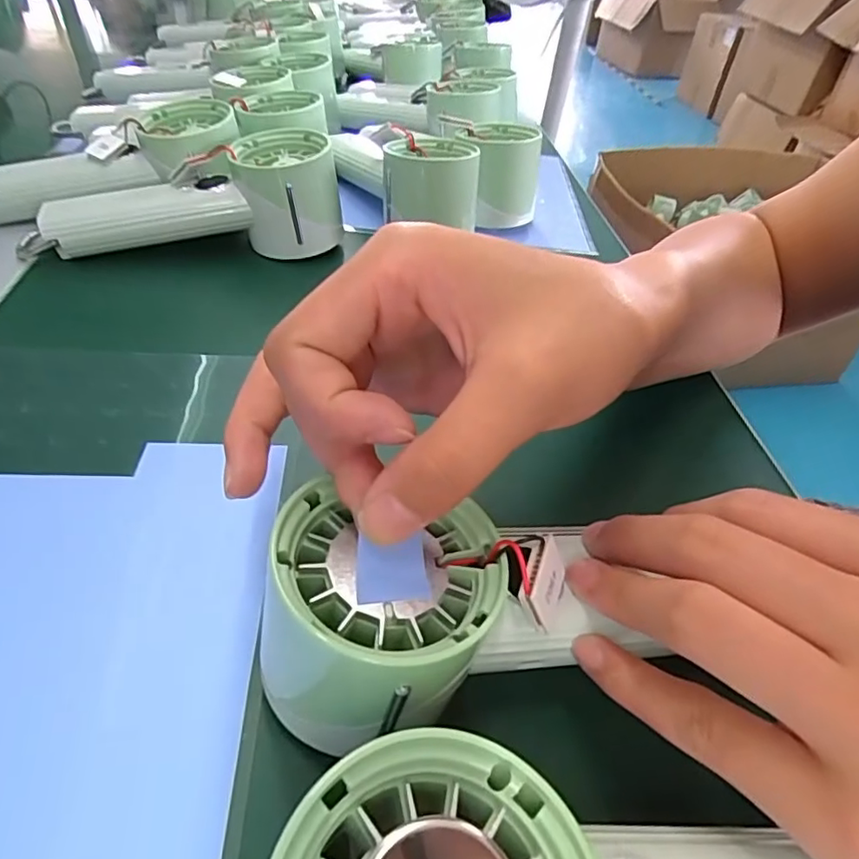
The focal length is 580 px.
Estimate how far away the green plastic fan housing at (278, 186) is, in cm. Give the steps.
Endpoints: (285, 129), (285, 260)
Actual span ≈ 8.5 cm
Span in pixels = 260 - 129 = 131 px
Distance = focal length * actual span / span in pixels = 580 * 8.5 / 131 = 37.6 cm
